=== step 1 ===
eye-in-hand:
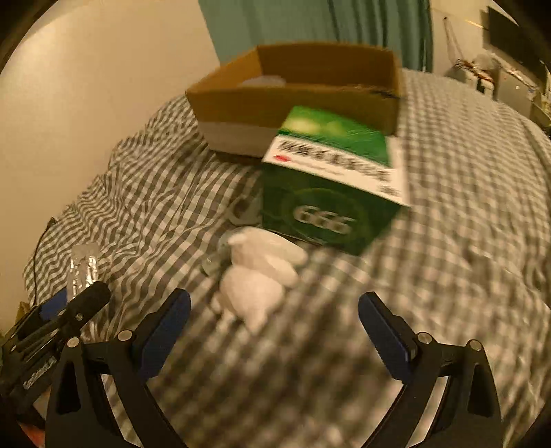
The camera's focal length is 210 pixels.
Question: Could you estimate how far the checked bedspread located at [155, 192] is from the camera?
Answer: roughly 280 millimetres

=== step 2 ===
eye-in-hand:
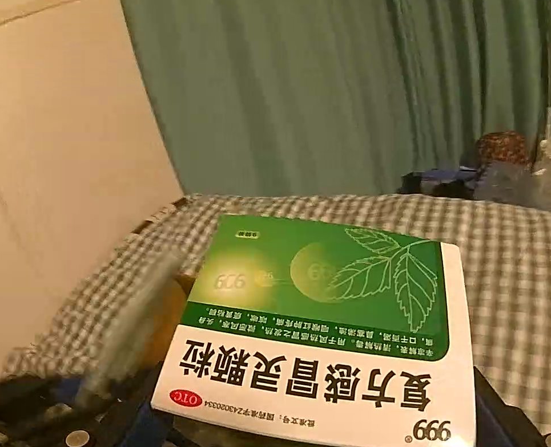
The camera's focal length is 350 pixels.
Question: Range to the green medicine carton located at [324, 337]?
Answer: roughly 91 millimetres

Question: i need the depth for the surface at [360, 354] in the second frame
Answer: roughly 87 millimetres

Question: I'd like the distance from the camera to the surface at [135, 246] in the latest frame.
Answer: roughly 551 millimetres

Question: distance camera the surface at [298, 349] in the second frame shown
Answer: roughly 89 millimetres

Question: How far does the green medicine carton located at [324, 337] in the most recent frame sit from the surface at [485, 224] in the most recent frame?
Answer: roughly 353 millimetres

